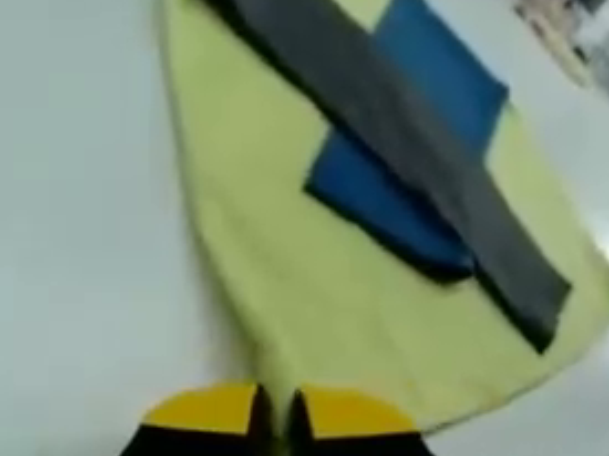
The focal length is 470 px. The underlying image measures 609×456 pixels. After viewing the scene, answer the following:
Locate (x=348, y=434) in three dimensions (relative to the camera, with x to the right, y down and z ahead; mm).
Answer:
(9, 43, 90)

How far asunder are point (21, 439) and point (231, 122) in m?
0.14

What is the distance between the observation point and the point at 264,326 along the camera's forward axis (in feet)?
0.46

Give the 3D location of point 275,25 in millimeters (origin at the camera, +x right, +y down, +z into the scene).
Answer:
(-15, -108, 237)

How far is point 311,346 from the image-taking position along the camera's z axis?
0.489 ft

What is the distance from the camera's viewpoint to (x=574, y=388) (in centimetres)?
23.9

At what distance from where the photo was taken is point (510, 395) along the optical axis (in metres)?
0.20

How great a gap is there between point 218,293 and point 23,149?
7.7 cm

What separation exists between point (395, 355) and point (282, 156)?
9.0cm

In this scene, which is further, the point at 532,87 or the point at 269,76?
the point at 532,87

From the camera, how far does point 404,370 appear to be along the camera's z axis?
0.548 feet

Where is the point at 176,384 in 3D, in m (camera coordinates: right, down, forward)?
(-0.034, 0.043, 0.121)

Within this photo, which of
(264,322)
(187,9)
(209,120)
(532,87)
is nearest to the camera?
(264,322)

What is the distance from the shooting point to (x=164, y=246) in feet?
0.47

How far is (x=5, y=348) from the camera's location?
9.8cm

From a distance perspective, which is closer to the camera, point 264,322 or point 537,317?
point 264,322

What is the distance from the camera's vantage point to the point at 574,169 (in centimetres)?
48.7

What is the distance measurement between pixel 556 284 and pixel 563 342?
4.2 cm

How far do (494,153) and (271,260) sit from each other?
0.24 m

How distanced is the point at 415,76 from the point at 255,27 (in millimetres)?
142

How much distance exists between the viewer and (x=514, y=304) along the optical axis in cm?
22.7

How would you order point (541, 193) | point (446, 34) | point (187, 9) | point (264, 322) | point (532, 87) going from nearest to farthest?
point (264, 322) → point (187, 9) → point (541, 193) → point (446, 34) → point (532, 87)

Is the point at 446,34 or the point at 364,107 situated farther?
the point at 446,34
